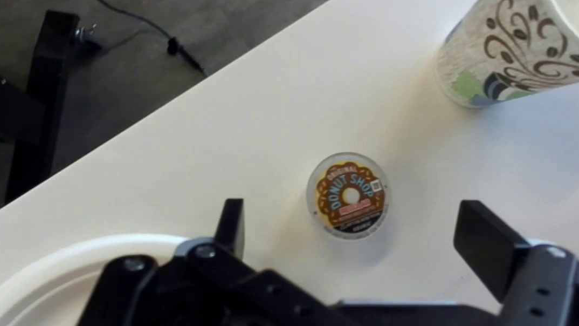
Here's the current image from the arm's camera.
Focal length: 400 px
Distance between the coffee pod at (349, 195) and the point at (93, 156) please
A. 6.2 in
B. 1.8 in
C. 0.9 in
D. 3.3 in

A.

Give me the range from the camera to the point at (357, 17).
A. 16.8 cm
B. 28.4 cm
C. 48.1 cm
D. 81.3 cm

B.

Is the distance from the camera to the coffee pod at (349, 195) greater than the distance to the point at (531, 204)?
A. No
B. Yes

A.

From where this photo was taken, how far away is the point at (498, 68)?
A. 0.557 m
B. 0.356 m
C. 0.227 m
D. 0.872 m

C.

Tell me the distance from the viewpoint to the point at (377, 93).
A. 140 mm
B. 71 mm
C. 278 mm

C.

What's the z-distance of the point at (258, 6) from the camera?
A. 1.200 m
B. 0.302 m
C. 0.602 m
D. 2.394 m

A.

